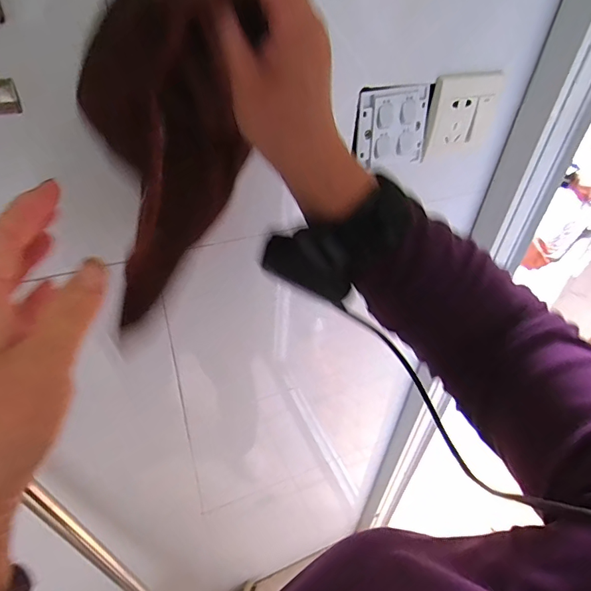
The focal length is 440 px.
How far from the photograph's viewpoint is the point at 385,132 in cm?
44.5

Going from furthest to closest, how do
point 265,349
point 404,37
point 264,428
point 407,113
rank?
point 265,349 → point 264,428 → point 404,37 → point 407,113

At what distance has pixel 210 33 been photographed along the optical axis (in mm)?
208

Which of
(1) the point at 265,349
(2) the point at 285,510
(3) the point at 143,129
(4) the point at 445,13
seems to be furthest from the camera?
(1) the point at 265,349

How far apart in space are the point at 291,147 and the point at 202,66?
5.8 centimetres

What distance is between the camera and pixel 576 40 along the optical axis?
441mm

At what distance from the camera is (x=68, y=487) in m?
0.65

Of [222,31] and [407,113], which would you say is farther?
[407,113]

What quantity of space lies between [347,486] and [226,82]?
147.7 centimetres

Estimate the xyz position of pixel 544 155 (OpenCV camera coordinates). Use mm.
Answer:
(307, -173, 543)

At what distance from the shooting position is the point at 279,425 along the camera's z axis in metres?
1.61

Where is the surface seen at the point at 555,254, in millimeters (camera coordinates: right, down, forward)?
(690, -108, 1171)

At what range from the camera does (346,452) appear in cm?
160.2

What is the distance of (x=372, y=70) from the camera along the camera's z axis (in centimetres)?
102.7

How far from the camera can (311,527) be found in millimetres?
1339

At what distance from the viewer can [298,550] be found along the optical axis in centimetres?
128.7

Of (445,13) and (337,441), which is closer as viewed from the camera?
(445,13)

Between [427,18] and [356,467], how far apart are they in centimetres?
133.3

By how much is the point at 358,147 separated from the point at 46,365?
1.228ft

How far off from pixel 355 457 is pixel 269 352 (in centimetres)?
51.6

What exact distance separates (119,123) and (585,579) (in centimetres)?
30.1

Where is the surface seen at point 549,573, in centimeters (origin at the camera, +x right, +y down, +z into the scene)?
(11.5, 12.6, 20.0)

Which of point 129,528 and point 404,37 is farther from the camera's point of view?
point 404,37
